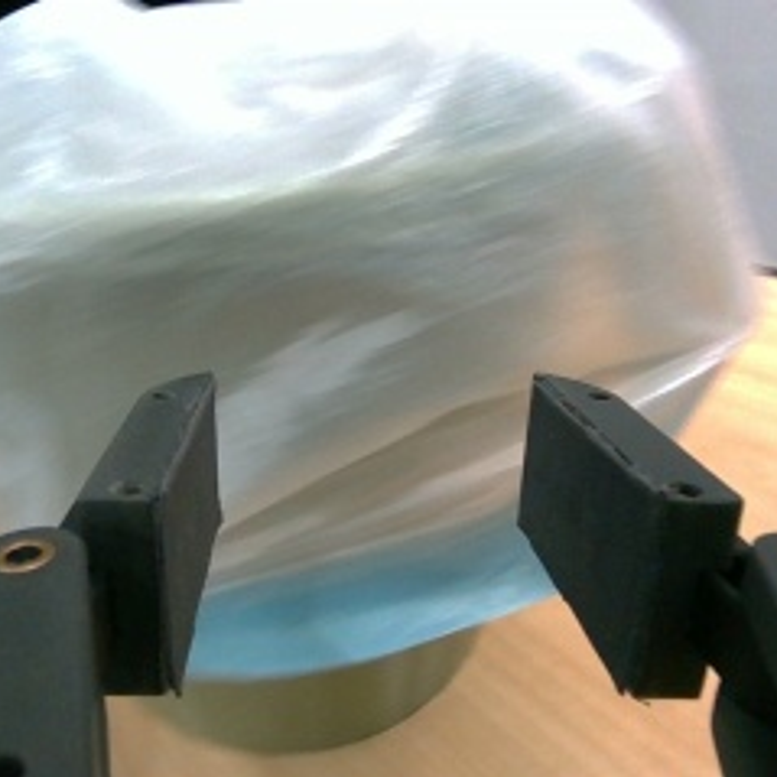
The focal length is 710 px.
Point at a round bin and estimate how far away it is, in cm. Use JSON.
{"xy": [329, 710], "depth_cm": 22.3}
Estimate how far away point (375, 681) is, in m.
0.22
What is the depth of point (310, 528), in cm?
15.5
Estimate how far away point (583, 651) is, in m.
0.26
